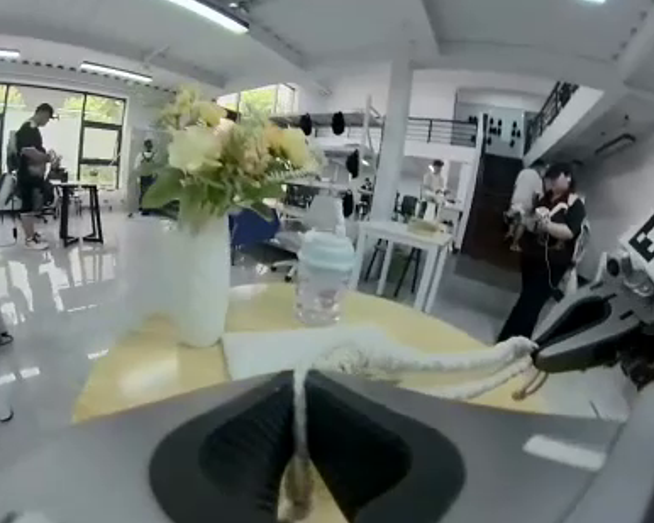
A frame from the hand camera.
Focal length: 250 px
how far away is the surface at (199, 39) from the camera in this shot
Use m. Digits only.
2.56
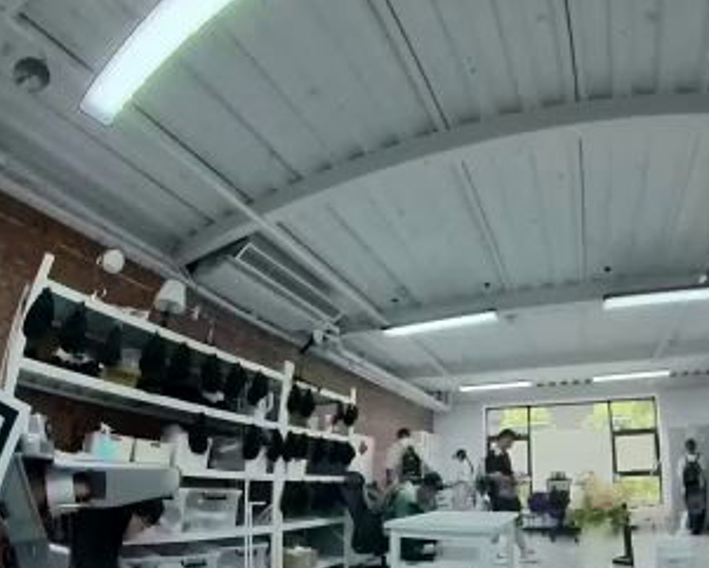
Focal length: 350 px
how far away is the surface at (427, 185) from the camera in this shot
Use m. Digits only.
2.51
